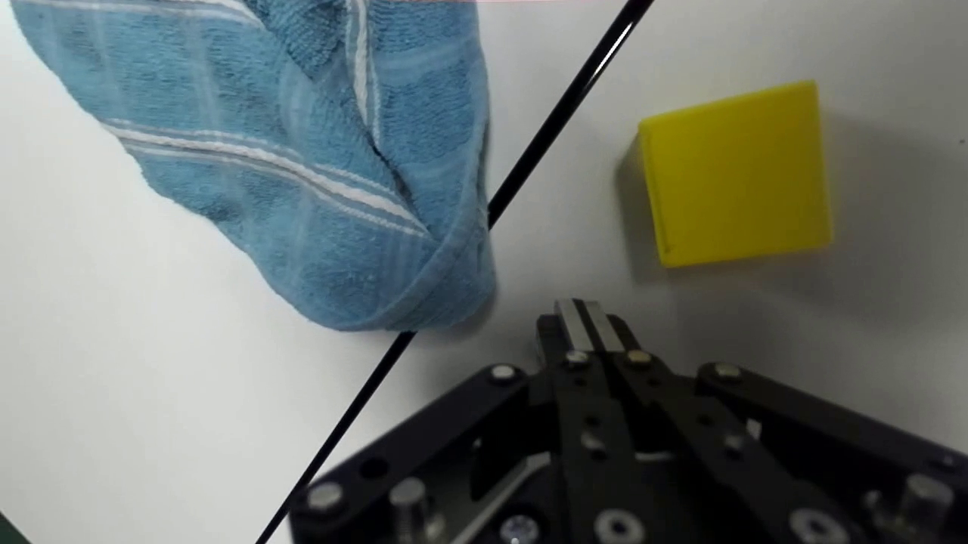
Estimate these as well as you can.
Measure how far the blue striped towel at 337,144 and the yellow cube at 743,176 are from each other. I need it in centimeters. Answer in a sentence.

distance from the blue striped towel at 337,144 to the yellow cube at 743,176 is roughly 14.0 centimeters

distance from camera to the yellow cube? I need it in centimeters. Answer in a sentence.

The distance from the camera to the yellow cube is 16.6 centimeters.

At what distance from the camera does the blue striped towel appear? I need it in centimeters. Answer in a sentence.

The depth at the blue striped towel is 19.0 centimeters.

